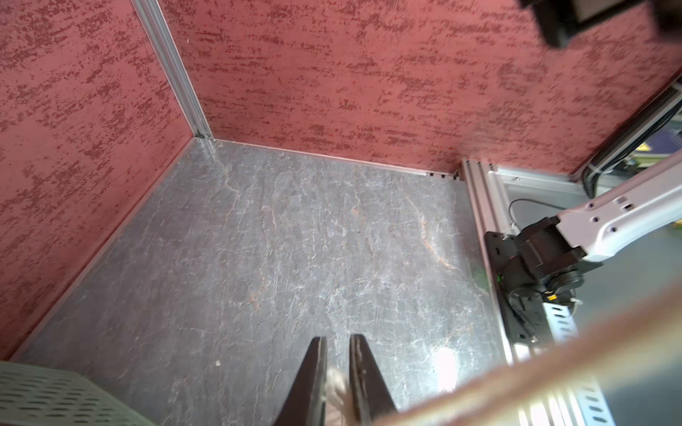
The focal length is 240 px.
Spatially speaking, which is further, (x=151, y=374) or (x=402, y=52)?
(x=402, y=52)

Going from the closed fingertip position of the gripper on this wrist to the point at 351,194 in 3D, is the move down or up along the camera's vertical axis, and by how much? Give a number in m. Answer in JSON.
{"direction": "up", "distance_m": 0.088}

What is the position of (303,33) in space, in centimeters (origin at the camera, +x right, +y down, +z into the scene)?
(-7.1, -33.5, 48.1)

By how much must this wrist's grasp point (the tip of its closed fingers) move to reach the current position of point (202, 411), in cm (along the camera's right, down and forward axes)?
(-18.1, 19.9, 22.3)

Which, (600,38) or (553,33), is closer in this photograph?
(553,33)

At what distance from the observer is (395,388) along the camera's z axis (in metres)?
0.344

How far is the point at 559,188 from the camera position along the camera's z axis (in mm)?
596

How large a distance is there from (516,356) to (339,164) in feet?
1.599

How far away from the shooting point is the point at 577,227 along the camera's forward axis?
29.7 centimetres

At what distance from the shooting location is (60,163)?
1.259ft

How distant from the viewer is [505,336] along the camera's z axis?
391mm

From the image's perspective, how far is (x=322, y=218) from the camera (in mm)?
512

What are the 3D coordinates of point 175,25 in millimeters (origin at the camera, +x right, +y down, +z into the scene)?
(-345, -370, 507)

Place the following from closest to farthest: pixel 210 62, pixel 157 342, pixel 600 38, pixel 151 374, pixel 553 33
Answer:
1. pixel 553 33
2. pixel 151 374
3. pixel 157 342
4. pixel 600 38
5. pixel 210 62

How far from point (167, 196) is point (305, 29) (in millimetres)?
438

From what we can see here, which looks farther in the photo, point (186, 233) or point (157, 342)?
point (186, 233)

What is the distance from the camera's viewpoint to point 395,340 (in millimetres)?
380

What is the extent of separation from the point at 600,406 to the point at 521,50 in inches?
21.70

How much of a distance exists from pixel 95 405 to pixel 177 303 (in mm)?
137

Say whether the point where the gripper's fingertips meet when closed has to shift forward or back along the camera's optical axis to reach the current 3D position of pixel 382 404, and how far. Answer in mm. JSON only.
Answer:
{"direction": "back", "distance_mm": 33}

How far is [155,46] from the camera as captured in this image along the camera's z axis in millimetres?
519

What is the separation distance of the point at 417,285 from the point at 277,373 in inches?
10.44

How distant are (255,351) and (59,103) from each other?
0.471 metres

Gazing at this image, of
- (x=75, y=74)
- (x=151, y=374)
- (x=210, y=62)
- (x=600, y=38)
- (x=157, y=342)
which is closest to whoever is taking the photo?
(x=151, y=374)

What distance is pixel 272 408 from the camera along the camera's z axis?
323 millimetres

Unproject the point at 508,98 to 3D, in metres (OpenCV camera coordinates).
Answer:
(0.362, -0.225, 0.510)

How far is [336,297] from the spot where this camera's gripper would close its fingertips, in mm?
333
